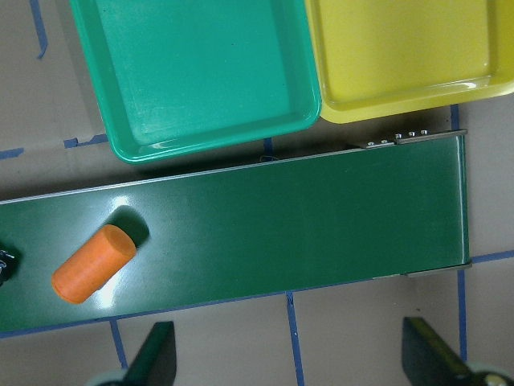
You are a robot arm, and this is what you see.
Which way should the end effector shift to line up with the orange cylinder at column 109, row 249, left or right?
left

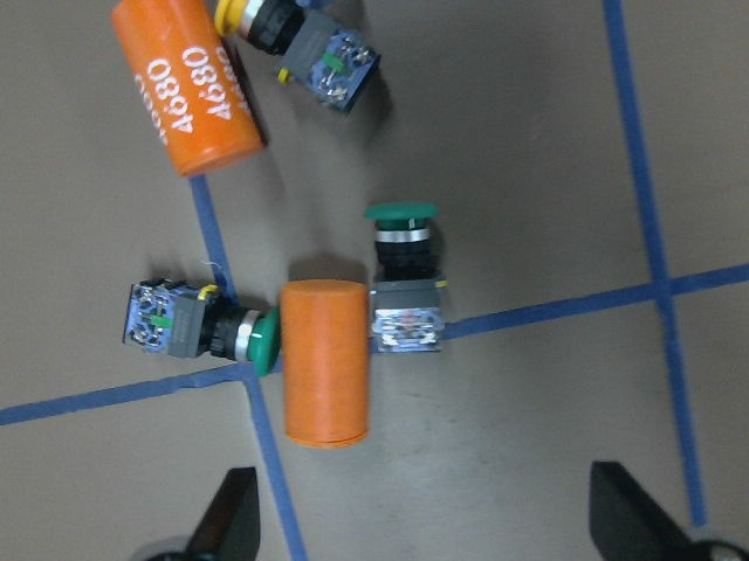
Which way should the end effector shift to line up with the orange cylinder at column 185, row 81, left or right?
left

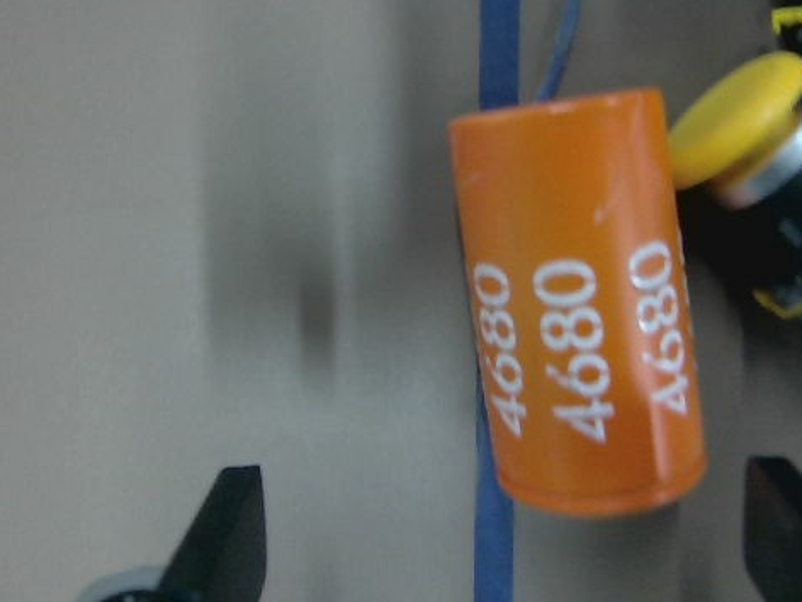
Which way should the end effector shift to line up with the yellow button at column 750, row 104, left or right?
right

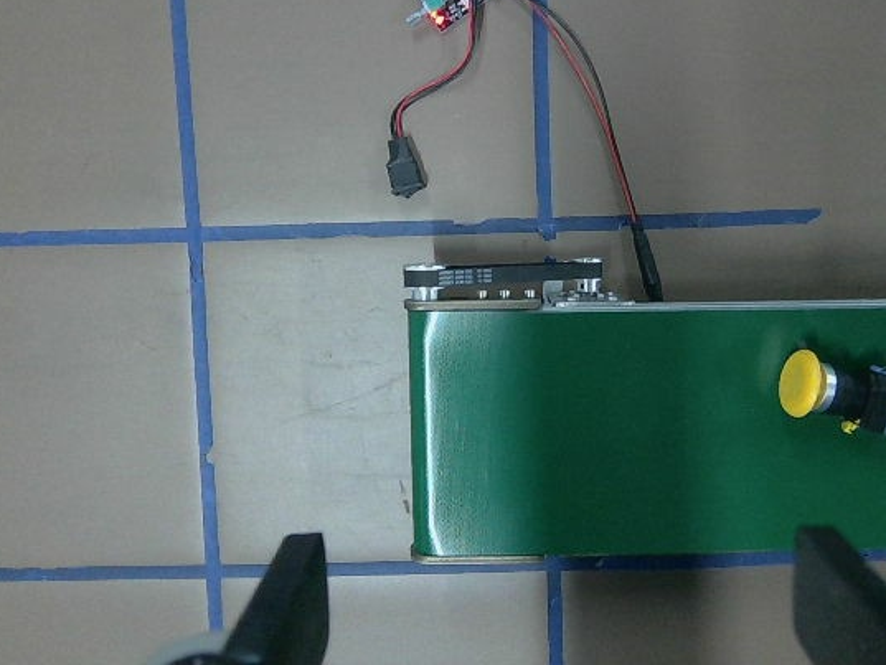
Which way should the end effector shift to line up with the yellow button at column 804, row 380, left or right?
right

